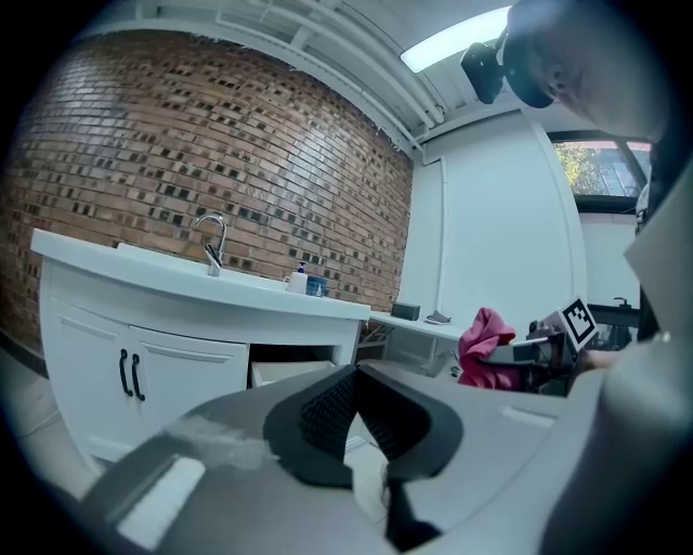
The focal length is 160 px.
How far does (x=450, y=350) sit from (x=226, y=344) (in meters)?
1.01

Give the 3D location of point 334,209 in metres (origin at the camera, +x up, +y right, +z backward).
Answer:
(0.460, -0.102, -1.016)

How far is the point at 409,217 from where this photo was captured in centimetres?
152.3

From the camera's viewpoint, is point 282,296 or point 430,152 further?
point 430,152

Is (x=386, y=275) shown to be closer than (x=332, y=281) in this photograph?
No

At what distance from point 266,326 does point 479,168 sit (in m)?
1.83

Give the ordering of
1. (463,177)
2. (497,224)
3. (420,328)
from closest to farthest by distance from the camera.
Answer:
(420,328)
(497,224)
(463,177)

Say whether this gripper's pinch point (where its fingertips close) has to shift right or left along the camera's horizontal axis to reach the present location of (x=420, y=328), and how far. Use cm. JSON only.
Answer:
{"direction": "right", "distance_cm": 28.3}

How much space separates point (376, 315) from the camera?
82.3cm

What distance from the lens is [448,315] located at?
106.8 cm

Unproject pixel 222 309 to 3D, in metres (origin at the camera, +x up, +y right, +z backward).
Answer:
(-0.068, -0.290, -0.315)

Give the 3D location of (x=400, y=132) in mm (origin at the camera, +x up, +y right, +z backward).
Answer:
(1691, 579, -1453)

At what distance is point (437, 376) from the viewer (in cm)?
61.0

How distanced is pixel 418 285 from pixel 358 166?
1.09 m

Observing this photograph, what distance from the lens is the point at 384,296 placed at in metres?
1.35

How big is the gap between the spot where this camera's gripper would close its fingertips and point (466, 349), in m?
0.15

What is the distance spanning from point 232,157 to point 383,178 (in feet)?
3.81

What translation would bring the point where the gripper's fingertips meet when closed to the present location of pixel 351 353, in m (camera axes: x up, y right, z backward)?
(-0.207, -0.002, -0.434)

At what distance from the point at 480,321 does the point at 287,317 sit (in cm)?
41.3

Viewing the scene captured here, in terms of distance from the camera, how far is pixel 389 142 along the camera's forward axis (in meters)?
1.34

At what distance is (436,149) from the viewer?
1375 millimetres

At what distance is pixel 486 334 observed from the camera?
15.8 cm

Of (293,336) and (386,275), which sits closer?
(293,336)

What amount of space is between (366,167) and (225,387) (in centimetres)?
153.0

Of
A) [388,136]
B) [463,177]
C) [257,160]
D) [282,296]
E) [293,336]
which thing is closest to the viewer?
[282,296]

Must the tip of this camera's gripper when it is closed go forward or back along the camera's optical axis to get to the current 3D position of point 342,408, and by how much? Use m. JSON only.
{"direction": "back", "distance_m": 0.027}

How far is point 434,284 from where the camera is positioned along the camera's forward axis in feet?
3.98
